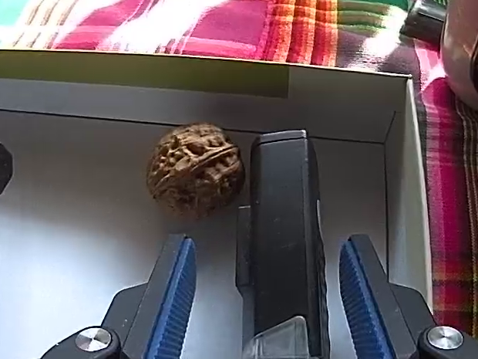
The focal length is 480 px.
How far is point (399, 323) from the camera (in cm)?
8.1
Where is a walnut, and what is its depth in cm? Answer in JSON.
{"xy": [196, 171], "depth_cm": 13.3}
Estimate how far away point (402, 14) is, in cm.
21.9
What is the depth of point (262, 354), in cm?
10.1
